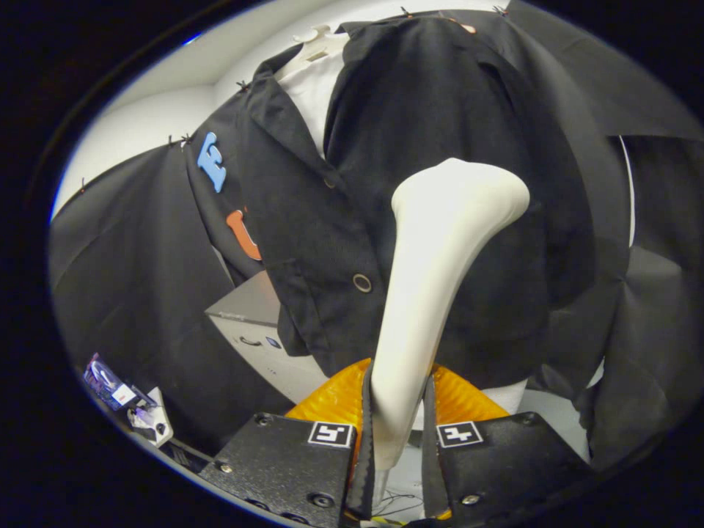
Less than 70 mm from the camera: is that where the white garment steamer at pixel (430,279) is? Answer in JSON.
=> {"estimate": false}
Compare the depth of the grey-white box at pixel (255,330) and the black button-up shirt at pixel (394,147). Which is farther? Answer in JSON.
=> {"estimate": "grey-white box"}
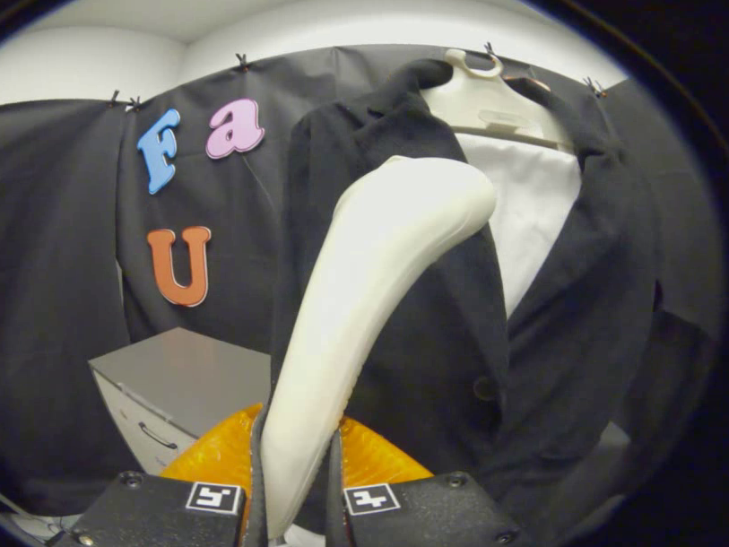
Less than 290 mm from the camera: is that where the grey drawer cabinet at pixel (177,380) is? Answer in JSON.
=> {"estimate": false}
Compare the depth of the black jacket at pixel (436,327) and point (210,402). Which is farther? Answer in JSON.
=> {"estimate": "point (210,402)"}
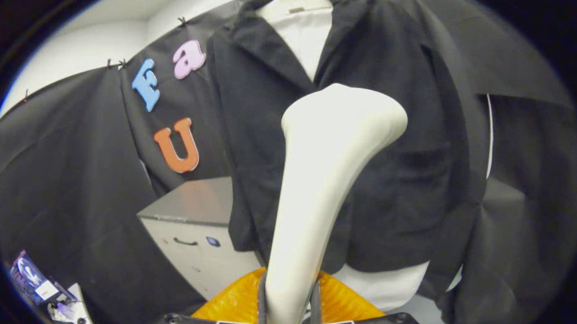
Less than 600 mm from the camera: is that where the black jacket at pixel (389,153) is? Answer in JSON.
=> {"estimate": true}
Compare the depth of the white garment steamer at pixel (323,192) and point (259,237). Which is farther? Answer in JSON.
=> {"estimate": "point (259,237)"}
